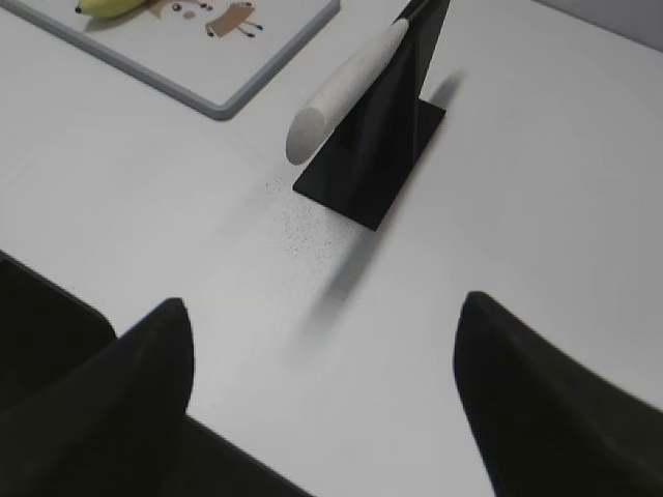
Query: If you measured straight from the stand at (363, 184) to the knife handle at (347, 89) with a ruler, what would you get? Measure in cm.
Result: 15.0 centimeters
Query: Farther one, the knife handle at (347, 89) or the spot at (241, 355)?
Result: the spot at (241, 355)
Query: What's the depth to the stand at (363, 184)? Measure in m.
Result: 0.421 meters
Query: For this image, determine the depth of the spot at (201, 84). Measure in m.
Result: 0.467 meters
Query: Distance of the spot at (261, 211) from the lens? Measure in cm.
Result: 40.6 centimeters
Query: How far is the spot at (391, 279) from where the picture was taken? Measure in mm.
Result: 385 millimeters
